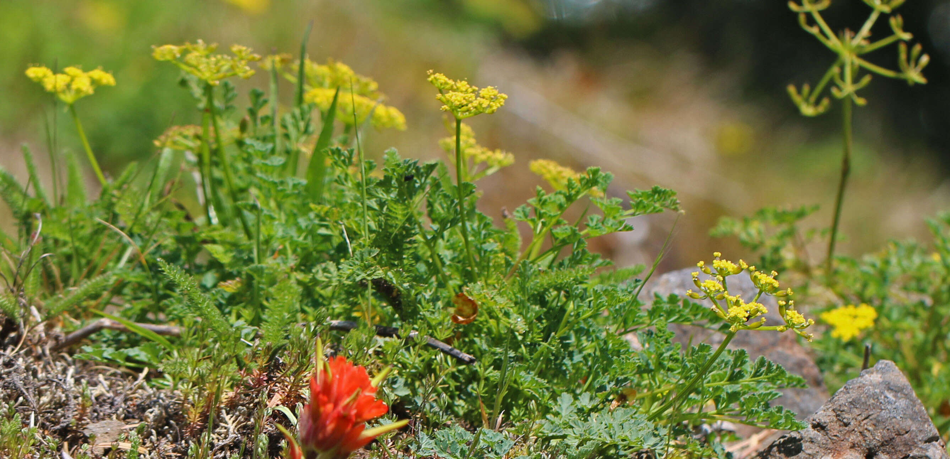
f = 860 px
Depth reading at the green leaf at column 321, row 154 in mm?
Depth: 384 mm.
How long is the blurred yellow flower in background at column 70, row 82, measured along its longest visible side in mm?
I'd put the blurred yellow flower in background at column 70, row 82 at 38 mm.
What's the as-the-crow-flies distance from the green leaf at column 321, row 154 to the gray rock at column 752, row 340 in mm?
That's roughly 230 mm.
